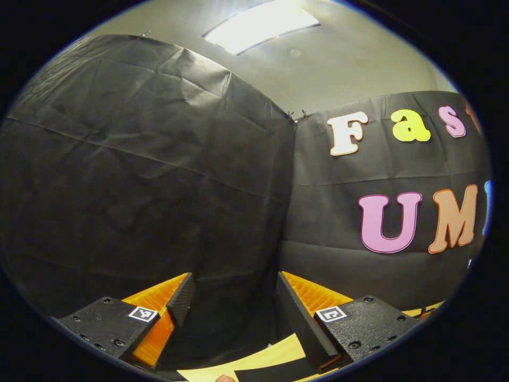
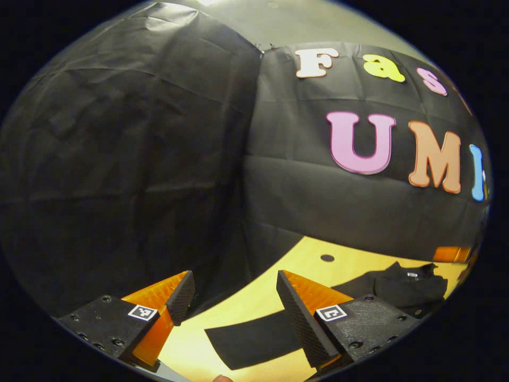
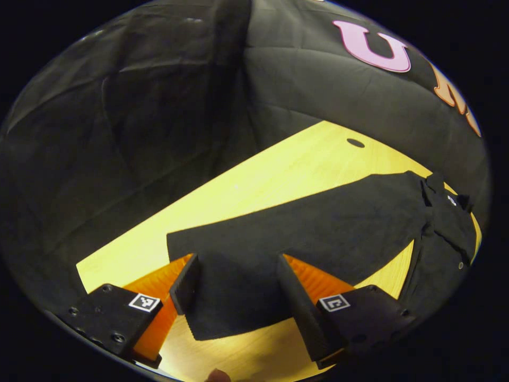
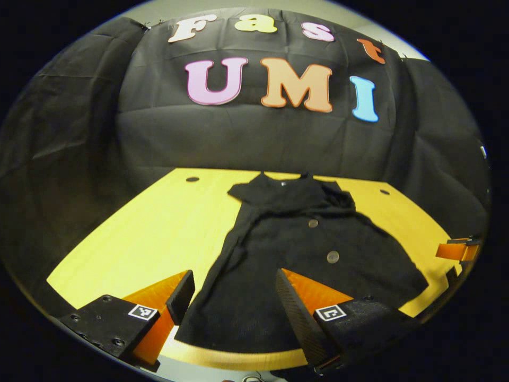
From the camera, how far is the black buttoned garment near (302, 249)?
294 mm.
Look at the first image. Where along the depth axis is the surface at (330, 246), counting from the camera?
702 mm.
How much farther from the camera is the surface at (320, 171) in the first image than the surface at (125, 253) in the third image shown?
740 mm.
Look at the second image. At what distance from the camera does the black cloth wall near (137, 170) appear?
400 mm.
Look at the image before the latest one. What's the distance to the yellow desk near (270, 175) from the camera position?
272 mm.
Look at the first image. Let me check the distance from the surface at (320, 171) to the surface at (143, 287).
1001 mm.
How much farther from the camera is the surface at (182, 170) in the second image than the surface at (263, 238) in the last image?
222 mm.
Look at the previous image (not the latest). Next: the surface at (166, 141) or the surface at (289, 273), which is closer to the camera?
The surface at (289, 273).
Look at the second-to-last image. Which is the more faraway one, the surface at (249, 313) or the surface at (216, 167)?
The surface at (216, 167).
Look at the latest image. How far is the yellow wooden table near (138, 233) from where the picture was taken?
292 mm.
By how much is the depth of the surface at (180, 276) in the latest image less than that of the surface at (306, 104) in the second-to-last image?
438 mm.
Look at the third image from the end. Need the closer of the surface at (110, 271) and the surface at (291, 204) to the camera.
The surface at (110, 271).
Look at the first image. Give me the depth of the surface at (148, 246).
391 mm.
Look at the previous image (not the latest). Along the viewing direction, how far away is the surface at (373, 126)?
440 mm.
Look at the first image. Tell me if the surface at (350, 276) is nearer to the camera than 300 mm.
No.
